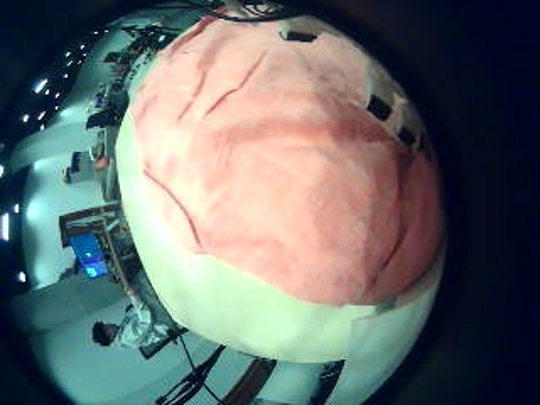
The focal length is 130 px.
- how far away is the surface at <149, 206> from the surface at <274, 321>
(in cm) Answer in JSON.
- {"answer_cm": 28.5}
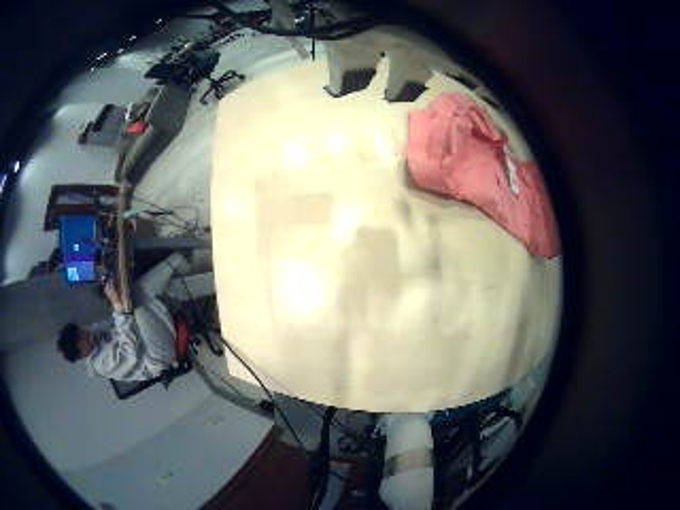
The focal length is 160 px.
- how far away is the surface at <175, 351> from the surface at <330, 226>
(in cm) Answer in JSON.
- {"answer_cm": 113.1}
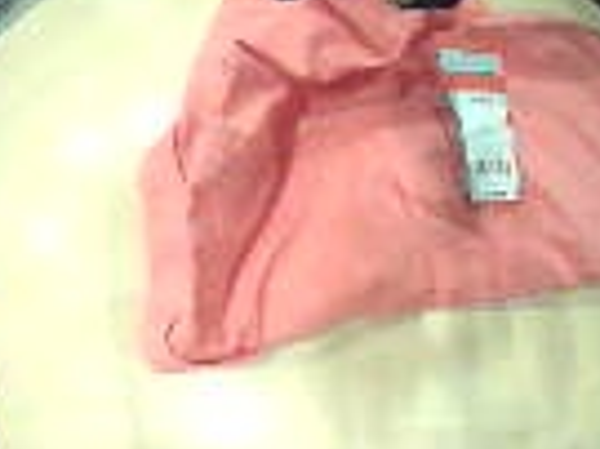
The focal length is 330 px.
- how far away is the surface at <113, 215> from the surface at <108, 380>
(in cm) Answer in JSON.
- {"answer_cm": 13.4}
